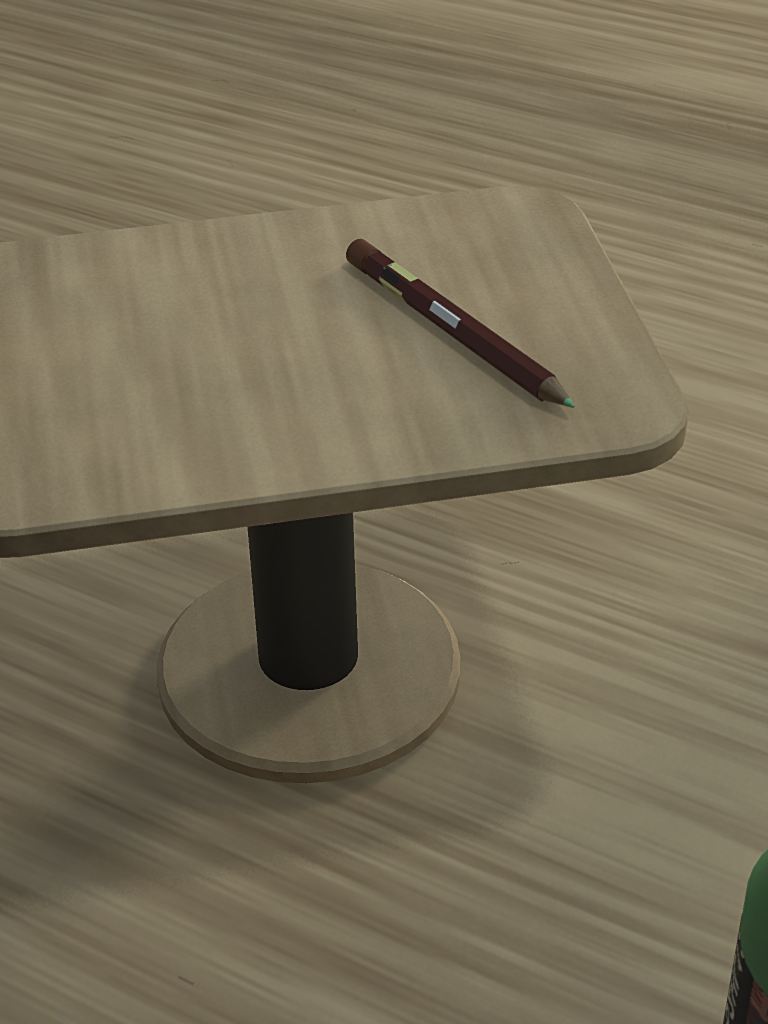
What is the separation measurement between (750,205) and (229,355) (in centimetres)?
34.7

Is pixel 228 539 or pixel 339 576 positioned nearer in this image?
pixel 339 576

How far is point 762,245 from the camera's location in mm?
700

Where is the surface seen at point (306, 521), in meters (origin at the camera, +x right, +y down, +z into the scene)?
(-0.020, 0.002, 0.468)

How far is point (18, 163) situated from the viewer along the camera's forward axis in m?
0.761

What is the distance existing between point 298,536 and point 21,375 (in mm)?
83

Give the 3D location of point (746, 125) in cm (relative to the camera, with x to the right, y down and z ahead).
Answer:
(15.6, -16.6, 77.6)

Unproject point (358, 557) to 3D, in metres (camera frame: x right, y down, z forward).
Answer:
(-0.008, 0.014, 0.562)

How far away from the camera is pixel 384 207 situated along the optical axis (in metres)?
0.496

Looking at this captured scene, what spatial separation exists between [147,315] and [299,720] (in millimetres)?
120

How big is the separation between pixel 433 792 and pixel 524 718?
3.8 centimetres

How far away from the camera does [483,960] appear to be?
1.458 feet

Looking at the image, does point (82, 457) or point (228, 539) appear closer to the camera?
point (82, 457)

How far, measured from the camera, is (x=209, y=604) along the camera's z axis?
53.5 cm

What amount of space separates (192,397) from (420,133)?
1.238 ft

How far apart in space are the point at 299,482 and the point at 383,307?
0.240ft

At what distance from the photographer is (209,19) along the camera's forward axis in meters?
0.868

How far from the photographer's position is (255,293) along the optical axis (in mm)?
463

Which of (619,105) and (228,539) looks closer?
(228,539)

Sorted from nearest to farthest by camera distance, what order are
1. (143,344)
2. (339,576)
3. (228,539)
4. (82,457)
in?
(82,457), (143,344), (339,576), (228,539)

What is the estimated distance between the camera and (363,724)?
1.626 ft

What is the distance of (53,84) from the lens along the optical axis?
0.818 metres

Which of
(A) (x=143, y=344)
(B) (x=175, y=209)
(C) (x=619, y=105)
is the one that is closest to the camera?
(A) (x=143, y=344)
